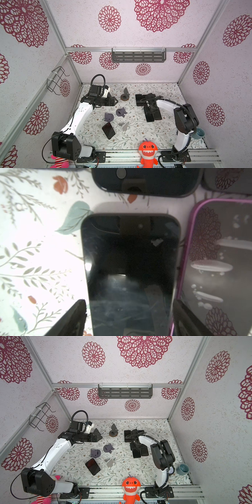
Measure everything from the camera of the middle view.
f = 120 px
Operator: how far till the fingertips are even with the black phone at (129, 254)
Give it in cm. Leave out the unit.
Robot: 1.4
